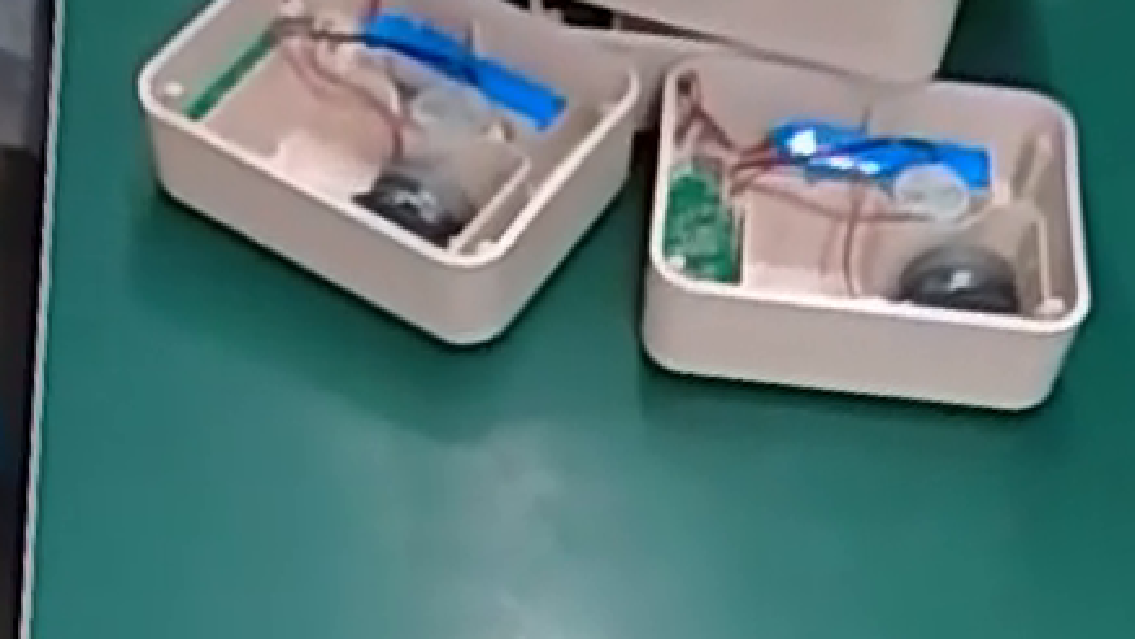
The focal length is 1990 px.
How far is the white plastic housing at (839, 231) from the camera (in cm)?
61.4
